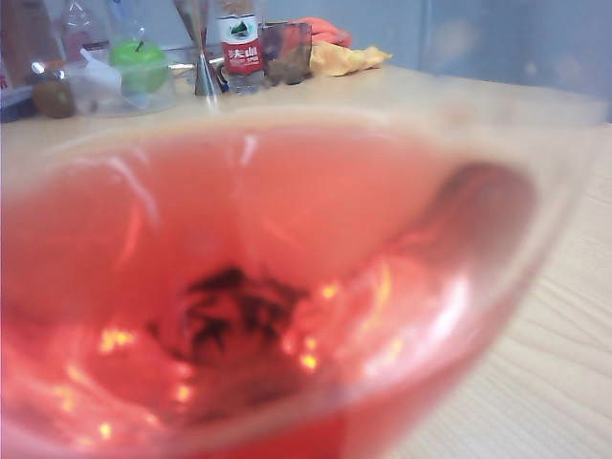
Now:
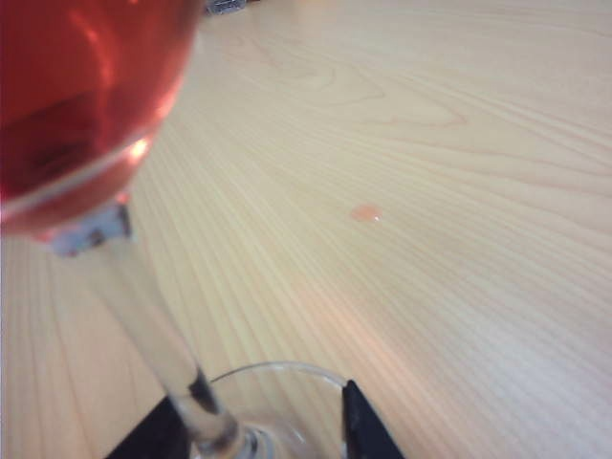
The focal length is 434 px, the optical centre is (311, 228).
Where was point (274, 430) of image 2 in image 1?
out of view
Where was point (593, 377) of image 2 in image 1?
out of view
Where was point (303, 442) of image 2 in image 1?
out of view
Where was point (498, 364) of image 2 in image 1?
out of view
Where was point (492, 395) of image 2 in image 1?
out of view
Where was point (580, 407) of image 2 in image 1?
out of view
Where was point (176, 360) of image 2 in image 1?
out of view
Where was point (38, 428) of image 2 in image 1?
out of view
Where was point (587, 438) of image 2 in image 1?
out of view
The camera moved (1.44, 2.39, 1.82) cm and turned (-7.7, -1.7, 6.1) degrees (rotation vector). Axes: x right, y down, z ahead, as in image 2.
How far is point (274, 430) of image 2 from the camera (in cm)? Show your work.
In image 1: out of view, so can't triangulate
Depth by eye ≈ 12.2 cm
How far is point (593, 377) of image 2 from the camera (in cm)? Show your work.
In image 1: out of view, so can't triangulate
Depth by eye ≈ 11.6 cm
